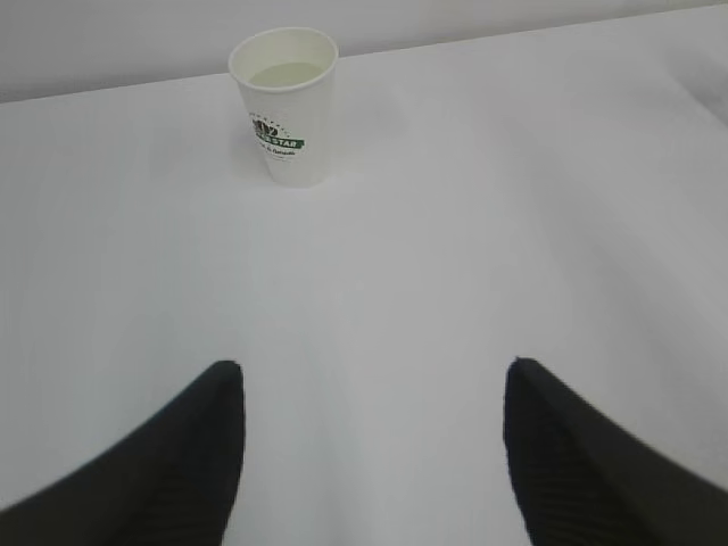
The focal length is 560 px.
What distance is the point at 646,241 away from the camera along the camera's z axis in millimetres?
457

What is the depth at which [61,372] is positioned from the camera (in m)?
0.392

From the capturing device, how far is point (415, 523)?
0.323 m

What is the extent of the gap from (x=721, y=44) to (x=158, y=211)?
25.30 inches

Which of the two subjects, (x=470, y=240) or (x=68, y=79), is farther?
(x=68, y=79)

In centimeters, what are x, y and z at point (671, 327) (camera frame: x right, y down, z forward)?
(22.1, 5.2, 40.6)

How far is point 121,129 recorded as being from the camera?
571 millimetres

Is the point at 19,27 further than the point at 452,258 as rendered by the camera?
Yes

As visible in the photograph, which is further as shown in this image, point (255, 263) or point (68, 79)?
point (68, 79)

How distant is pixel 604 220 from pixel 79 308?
0.426 meters

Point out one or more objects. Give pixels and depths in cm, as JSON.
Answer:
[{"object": "paper cup", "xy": [287, 104], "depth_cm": 42.7}]

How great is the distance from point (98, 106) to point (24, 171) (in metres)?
0.110

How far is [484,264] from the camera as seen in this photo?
0.448 metres

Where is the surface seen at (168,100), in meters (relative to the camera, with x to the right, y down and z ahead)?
(-0.209, -0.165, 0.603)

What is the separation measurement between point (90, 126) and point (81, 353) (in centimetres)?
27.7

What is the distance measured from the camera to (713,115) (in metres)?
0.563

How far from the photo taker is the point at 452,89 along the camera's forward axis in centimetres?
60.6

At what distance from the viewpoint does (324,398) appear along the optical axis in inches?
14.77
